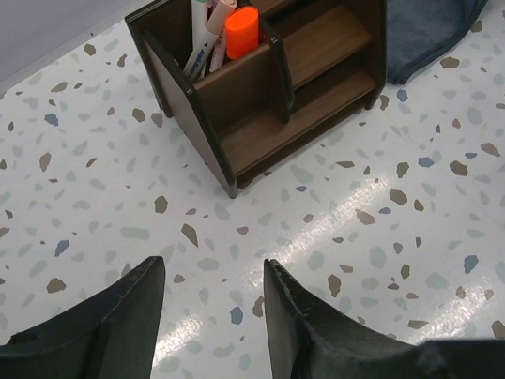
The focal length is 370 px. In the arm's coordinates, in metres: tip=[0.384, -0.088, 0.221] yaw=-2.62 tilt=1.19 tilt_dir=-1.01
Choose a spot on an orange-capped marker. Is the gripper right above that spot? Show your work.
Orange-capped marker: at (242, 22)
Going straight down, the gripper lands at: (246, 305)
Error right in the image ≈ 0.011 m
Error up in the image ≈ 0.182 m
Image right, in the arm's axes = (cos(yaw), sin(yaw)) = (cos(-2.62), sin(-2.62)) = (-0.867, -0.498)
Image up, in the arm's axes = (-sin(yaw), cos(yaw)) = (0.498, -0.867)
Move = error right × image right + error up × image up = 0.011 × (-0.867, -0.498) + 0.182 × (0.498, -0.867) = (0.081, -0.163) m
New position = tip + move = (0.384, -0.088) + (0.081, -0.163) = (0.465, -0.251) m
Distance to move = √(0.081² + (-0.163)²) = 0.182 m
Lined up (within 0.02 m)? 0.182 ≥ 0.02, so no
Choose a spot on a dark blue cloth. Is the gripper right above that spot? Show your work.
Dark blue cloth: at (432, 10)
Going straight down, the gripper lands at: (246, 305)
Error right in the image ≈ 0.224 m
Error up in the image ≈ 0.327 m
Image right, in the arm's axes = (cos(yaw), sin(yaw)) = (cos(-2.62), sin(-2.62)) = (-0.867, -0.498)
Image up, in the arm's axes = (-sin(yaw), cos(yaw)) = (0.498, -0.867)
Move = error right × image right + error up × image up = 0.224 × (-0.867, -0.498) + 0.327 × (0.498, -0.867) = (-0.031, -0.395) m
New position = tip + move = (0.384, -0.088) + (-0.031, -0.395) = (0.353, -0.483) m
Distance to move = √((-0.031)² + (-0.395)²) = 0.396 m
Lined up (within 0.02 m)? 0.396 ≥ 0.02, so no
